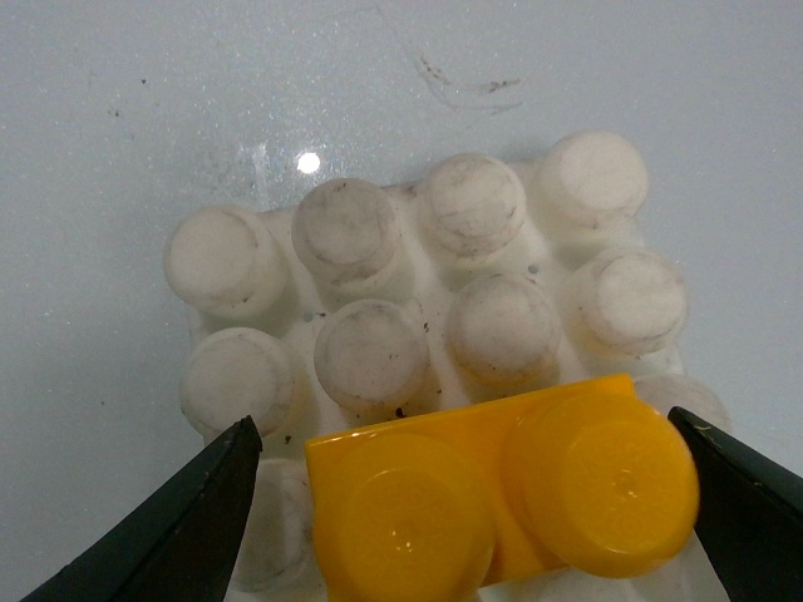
Tell me the gap between the fingertips and the yellow block.
Answer: 21mm
